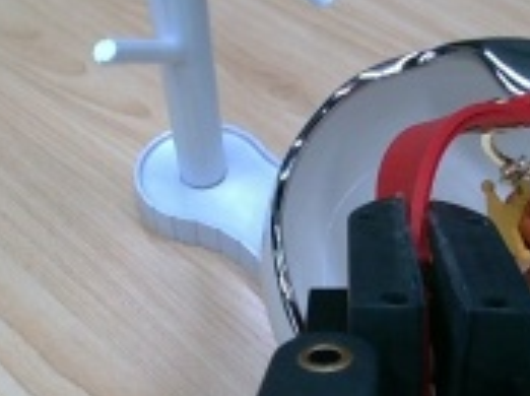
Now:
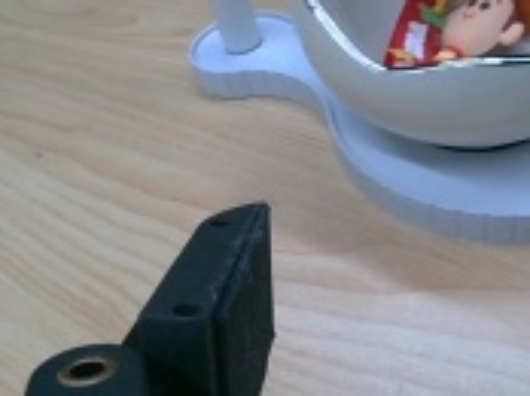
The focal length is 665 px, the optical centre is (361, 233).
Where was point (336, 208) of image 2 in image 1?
out of view
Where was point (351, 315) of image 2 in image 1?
out of view
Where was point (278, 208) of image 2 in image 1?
out of view
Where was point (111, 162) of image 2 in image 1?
[9, 295]
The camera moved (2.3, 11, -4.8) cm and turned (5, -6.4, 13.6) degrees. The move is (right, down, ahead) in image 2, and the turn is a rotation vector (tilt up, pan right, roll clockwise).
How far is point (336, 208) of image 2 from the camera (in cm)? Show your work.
Match in image 1: out of view, so can't triangulate
Depth by eye ~ 26.9 cm
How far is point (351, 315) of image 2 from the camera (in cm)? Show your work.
Match in image 1: out of view, so can't triangulate
Depth by eye ~ 23.3 cm
